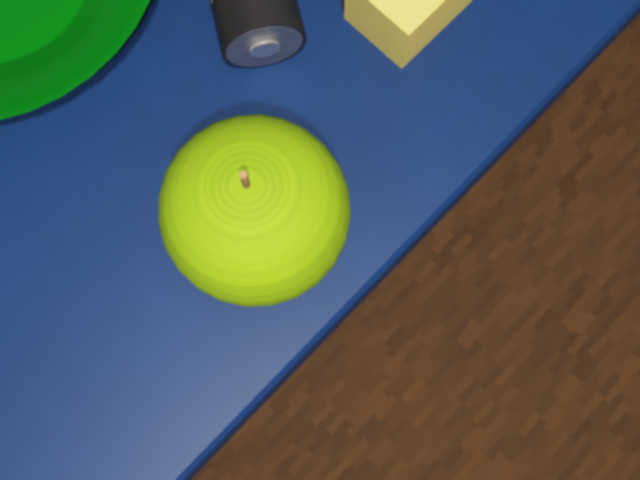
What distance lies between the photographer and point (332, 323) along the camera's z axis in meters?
0.293

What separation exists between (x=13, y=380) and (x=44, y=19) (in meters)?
0.142

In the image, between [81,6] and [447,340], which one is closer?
[81,6]

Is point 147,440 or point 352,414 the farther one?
point 352,414

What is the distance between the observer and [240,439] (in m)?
1.155

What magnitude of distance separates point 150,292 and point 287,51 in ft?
0.349

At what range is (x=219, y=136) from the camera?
250mm

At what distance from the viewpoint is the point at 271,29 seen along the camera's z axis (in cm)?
28.7

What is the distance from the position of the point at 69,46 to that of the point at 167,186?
93 mm

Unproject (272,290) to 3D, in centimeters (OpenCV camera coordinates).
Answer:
(-1.5, 1.6, 25.2)

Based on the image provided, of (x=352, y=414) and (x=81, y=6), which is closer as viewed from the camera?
(x=81, y=6)

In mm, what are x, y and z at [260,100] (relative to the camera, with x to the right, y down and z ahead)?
(-23, -55, 312)

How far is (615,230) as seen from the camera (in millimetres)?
1221

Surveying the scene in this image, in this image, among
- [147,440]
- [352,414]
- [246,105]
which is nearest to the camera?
[147,440]

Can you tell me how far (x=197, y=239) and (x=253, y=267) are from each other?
0.019 metres

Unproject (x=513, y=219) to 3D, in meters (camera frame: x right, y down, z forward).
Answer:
(0.301, -0.032, 1.227)

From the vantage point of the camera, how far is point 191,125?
310 millimetres

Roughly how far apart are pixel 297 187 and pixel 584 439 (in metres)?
1.035

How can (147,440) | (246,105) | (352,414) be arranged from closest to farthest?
(147,440), (246,105), (352,414)

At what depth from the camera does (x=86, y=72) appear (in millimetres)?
292

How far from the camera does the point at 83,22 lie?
31.2 cm

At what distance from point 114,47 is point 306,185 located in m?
0.103

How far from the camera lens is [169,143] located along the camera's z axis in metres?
0.308
